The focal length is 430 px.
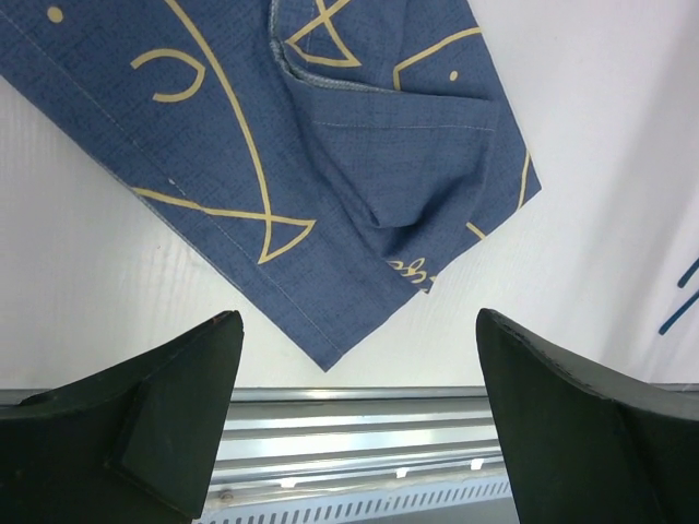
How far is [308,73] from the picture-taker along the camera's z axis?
0.234 m

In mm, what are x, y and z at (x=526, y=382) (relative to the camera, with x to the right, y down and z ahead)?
(42, 29, 103)

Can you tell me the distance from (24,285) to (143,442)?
22.6 centimetres

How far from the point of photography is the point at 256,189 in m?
0.276

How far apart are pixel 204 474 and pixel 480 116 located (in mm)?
285

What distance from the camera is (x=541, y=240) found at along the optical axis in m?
0.385

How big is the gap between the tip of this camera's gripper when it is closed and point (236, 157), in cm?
16.1

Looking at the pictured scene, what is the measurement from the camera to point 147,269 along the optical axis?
0.270m

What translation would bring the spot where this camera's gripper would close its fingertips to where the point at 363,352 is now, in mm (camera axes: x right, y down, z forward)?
(6, 55, 208)

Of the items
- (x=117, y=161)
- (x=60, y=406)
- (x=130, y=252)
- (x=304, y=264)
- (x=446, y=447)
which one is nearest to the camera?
(x=60, y=406)

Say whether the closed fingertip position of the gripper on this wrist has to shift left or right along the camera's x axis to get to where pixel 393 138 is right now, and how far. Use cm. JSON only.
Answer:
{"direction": "right", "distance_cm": 2.4}

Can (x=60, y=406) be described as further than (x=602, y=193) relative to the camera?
No

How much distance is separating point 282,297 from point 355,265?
0.195 ft

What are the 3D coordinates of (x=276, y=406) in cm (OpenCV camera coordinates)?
(-6.4, 11.8, 34.8)

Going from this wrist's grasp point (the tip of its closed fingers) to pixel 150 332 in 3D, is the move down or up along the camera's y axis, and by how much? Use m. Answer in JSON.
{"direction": "down", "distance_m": 0.028}

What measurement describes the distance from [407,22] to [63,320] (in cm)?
28.6

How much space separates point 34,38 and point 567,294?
453 mm

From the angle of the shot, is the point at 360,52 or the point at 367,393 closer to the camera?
the point at 360,52

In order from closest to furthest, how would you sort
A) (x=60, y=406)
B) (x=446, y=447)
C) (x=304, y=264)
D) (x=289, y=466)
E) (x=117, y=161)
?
(x=60, y=406)
(x=117, y=161)
(x=304, y=264)
(x=289, y=466)
(x=446, y=447)

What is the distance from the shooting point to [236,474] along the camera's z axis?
35.4cm

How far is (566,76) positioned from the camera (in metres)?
0.331

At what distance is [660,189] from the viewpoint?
0.419 metres

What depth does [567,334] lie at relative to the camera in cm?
45.0

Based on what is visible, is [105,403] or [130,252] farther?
[130,252]

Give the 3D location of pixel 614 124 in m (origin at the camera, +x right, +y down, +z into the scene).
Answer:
(0.226, -0.120, 0.368)

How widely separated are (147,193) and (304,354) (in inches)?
6.46

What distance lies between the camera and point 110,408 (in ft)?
0.235
